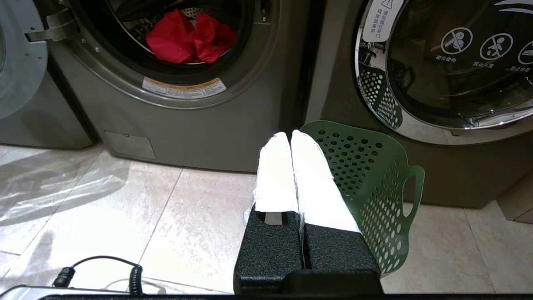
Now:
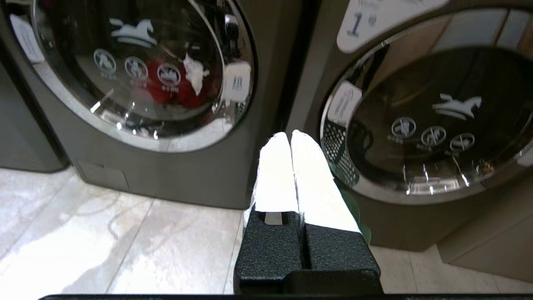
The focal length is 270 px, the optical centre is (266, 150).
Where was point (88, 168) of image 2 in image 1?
[115, 139]
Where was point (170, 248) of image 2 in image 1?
[201, 214]
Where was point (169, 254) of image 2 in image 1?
[201, 220]
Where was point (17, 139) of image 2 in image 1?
[47, 114]
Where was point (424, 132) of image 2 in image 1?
[483, 44]
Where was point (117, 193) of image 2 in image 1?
[146, 165]
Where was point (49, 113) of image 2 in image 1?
[71, 79]
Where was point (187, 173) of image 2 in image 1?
[213, 134]
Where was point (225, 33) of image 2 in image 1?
out of view
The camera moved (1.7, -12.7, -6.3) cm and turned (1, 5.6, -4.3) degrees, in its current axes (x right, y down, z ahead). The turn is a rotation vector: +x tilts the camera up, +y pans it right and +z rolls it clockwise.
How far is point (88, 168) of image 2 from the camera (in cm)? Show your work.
In image 1: (115, 139)
Lens distortion: small
Without the rotation = (115, 139) rotated by (-1, -5.6, 4.3) degrees = (80, 130)
Parallax in y = 130 − 168 = -38 px
Pixels from centre = 130 − 150 = -20 px
Depth = (focal length × move down − pixels from centre × move ahead) ÷ parallax = (270 × (-12.7) − (-20) × (-6.3)) ÷ (-38) = (-3429 − 126) ÷ (-38) = -3555 ÷ (-38) = 93.6 cm
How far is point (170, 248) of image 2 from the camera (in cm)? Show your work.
In image 1: (201, 214)
Lens distortion: small
Without the rotation = (201, 214) rotated by (-1, -5.6, 4.3) degrees = (167, 215)
Parallax in y = 215 − 248 = -33 px
Pixels from centre = 215 − 150 = 65 px
Depth = (focal length × move down − pixels from centre × move ahead) ÷ parallax = (270 × (-12.7) − 65 × (-6.3)) ÷ (-33) = (-3429 − (-409.5)) ÷ (-33) = -3019.5 ÷ (-33) = 91.5 cm
